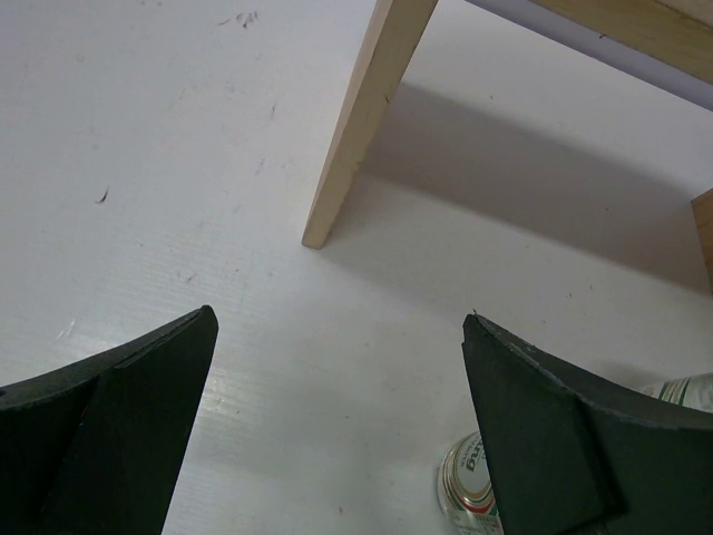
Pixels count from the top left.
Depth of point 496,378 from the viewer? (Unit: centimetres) 11.4 centimetres or so.
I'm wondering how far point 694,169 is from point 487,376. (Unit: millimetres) It's about 519 millimetres.
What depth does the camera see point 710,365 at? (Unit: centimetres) Close to 37.0 centimetres.
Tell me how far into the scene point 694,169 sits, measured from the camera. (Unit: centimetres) Estimated at 48.4 centimetres.
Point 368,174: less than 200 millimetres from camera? No
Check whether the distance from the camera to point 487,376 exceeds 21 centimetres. No
